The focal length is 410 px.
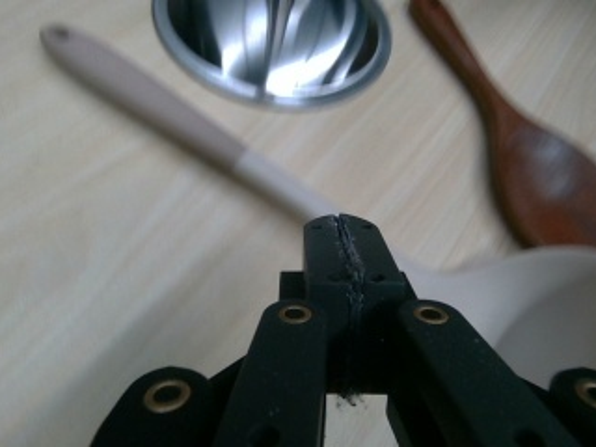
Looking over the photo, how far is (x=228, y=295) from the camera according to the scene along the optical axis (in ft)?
0.580

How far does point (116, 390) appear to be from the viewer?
154mm

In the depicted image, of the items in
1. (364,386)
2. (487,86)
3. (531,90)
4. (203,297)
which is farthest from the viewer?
(531,90)

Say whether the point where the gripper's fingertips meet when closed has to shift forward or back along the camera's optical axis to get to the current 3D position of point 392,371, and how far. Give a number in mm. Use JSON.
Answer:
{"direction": "back", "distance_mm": 35}

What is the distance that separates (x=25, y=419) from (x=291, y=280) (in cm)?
12.5

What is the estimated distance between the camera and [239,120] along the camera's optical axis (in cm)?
21.5

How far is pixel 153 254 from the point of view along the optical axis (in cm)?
17.8

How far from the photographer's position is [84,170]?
0.187m

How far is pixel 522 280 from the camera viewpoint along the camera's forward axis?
19.8cm

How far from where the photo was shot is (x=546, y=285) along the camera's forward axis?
0.645ft

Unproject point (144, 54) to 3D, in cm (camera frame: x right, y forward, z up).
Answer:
(-8.4, 22.1, 9.2)

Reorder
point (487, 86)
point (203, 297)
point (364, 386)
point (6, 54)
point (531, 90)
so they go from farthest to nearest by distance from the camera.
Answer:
point (531, 90) > point (487, 86) > point (6, 54) > point (203, 297) > point (364, 386)

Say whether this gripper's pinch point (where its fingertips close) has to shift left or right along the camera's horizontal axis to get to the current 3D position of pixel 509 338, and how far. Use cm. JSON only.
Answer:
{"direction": "right", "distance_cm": 9.1}

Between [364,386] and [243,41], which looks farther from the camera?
[243,41]

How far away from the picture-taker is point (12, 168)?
18.1 centimetres

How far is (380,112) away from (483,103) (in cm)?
6.5

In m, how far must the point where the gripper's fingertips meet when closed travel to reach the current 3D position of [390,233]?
0.097

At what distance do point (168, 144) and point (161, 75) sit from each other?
0.045 metres

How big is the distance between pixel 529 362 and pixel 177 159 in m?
0.194

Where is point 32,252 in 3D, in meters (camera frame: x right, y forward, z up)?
(-0.110, 0.168, -0.012)

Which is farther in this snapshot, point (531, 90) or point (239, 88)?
point (531, 90)

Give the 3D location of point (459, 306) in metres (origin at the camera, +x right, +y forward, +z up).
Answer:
(0.077, 0.192, -0.040)

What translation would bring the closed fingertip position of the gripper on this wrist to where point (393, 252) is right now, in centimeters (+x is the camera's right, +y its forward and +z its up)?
(3.6, 8.5, -0.7)

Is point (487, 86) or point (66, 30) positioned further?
point (487, 86)

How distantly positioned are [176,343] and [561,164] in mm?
224

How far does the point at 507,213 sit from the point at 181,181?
170mm

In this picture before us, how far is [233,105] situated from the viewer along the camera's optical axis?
0.218m
